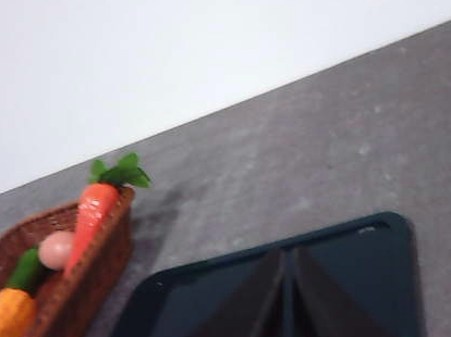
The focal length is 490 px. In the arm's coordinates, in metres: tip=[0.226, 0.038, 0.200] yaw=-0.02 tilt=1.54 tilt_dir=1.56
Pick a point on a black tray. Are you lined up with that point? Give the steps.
Black tray: pixel (364, 264)
Where the gripper would land if lowered vertically: below the picture
Error right in the picture ≈ -0.018 m
Error up in the picture ≈ 0.203 m
Picture right, in the arm's axes = (cos(yaw), sin(yaw)) = (cos(-0.02), sin(-0.02)) = (1.000, -0.020)
Picture up, in the arm's axes = (-sin(yaw), cos(yaw)) = (0.020, 1.000)
Move = error right * picture right + error up * picture up = -0.018 * (1.000, -0.020) + 0.203 * (0.020, 1.000) = (-0.014, 0.203) m
New position = tip + move = (0.226, 0.038) + (-0.014, 0.203) = (0.212, 0.241) m
Length of the move = sqrt((-0.014)^2 + 0.203^2) = 0.203 m
Lined up (within 0.02 m)? 0.203 >= 0.02, so no
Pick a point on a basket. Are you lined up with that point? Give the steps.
Basket: pixel (58, 302)
Where the gripper would land if lowered vertically: below the picture
Error right in the picture ≈ -0.263 m
Error up in the picture ≈ 0.225 m
Picture right, in the arm's axes = (cos(yaw), sin(yaw)) = (cos(-0.02), sin(-0.02)) = (1.000, -0.020)
Picture up, in the arm's axes = (-sin(yaw), cos(yaw)) = (0.020, 1.000)
Move = error right * picture right + error up * picture up = -0.263 * (1.000, -0.020) + 0.225 * (0.020, 1.000) = (-0.259, 0.230) m
New position = tip + move = (0.226, 0.038) + (-0.259, 0.230) = (-0.033, 0.268) m
Length of the move = sqrt((-0.259)^2 + 0.230^2) = 0.346 m
Lined up (within 0.02 m)? 0.346 >= 0.02, so no
